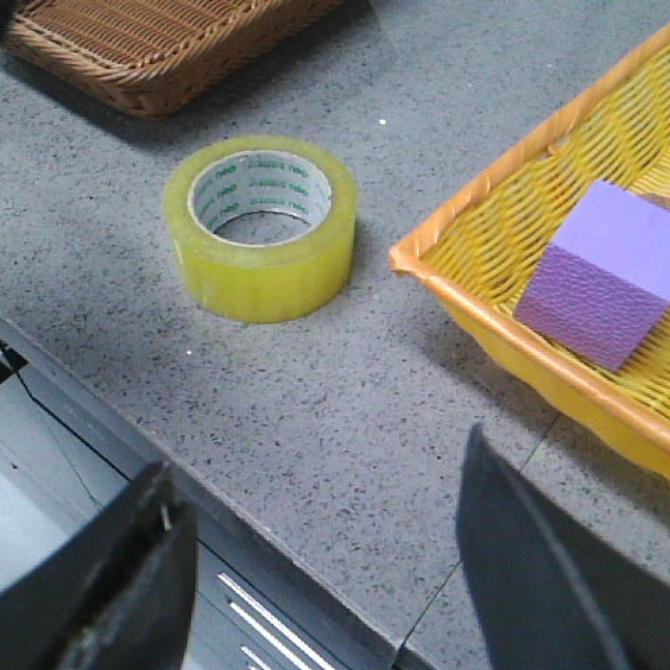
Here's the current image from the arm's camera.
> From the camera's viewpoint, would 'go right of the tape' be a good hint for finding the purple sponge block at (614, 264)?
[A] no [B] yes
[B]
> To widen the gap between the tape and the purple sponge block at (614, 264), which way in the picture should the tape be slid, left or right?
[A] right [B] left
[B]
